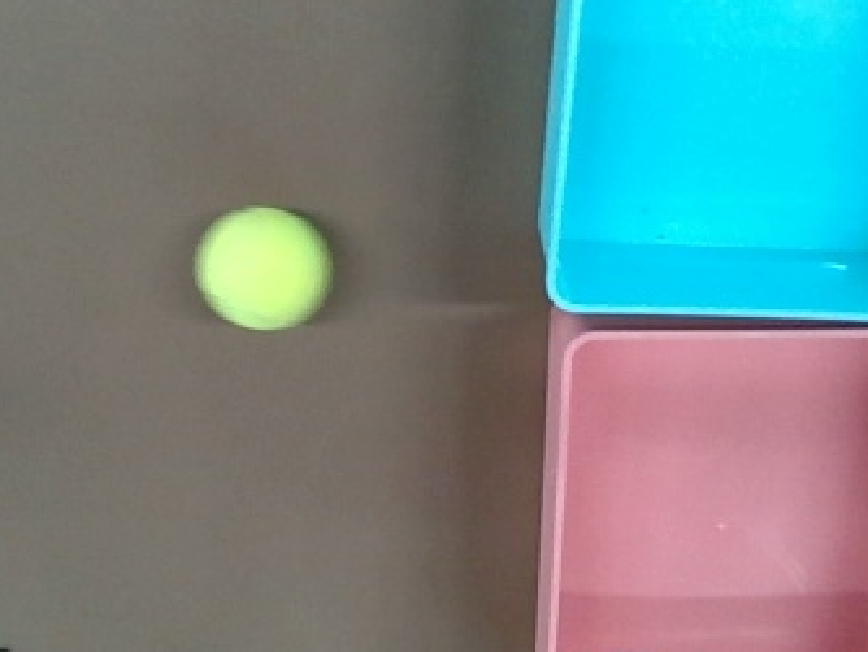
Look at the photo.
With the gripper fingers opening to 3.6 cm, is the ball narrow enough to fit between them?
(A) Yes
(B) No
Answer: (B)
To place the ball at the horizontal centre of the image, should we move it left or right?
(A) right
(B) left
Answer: (A)
